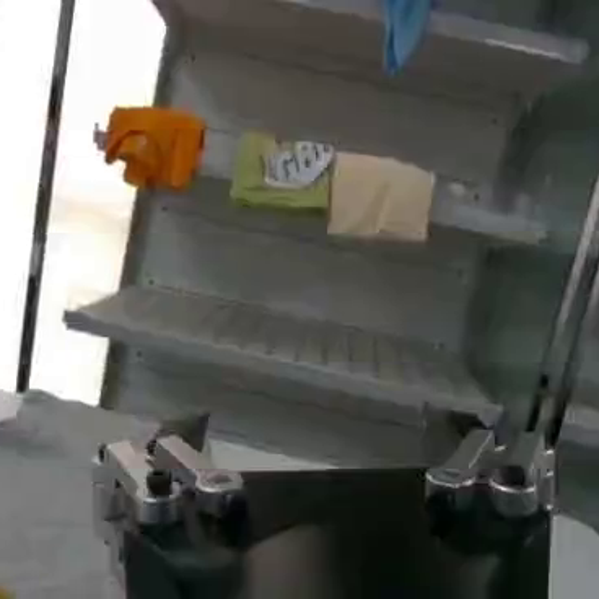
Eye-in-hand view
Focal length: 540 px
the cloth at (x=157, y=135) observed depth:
1011 mm
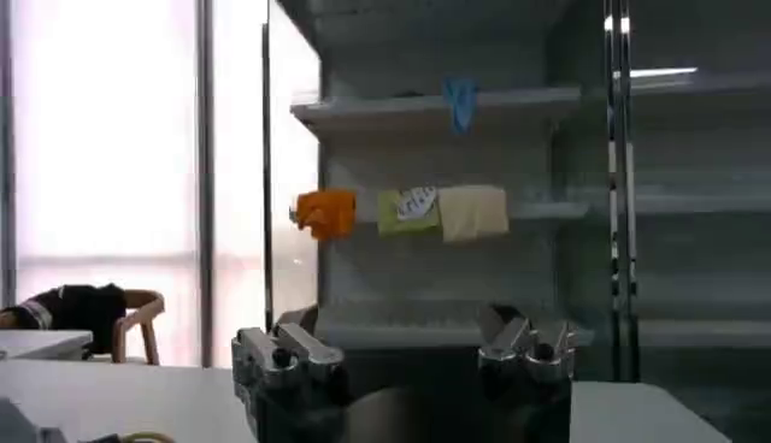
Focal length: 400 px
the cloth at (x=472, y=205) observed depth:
1166 mm
